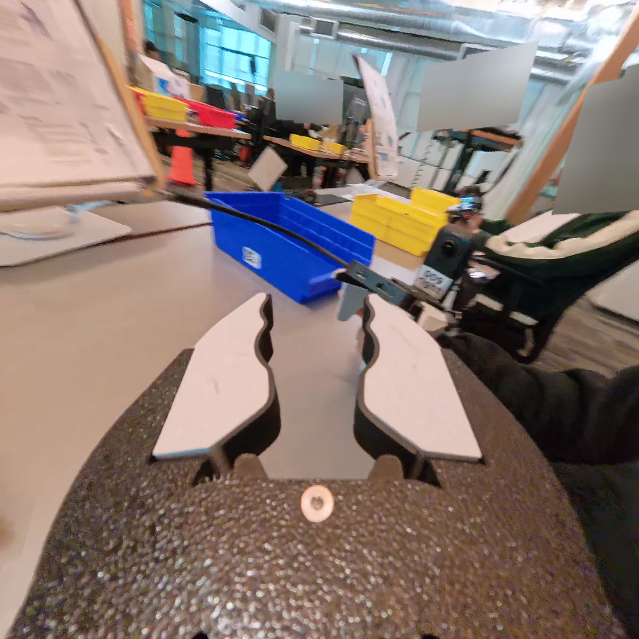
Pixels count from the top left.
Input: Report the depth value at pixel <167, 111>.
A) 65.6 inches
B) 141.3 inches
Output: A)
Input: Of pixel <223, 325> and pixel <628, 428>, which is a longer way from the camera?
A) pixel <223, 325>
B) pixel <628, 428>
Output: B)
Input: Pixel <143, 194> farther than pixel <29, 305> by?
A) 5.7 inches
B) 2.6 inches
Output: A)
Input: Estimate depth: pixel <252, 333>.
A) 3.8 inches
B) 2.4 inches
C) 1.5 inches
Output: A)
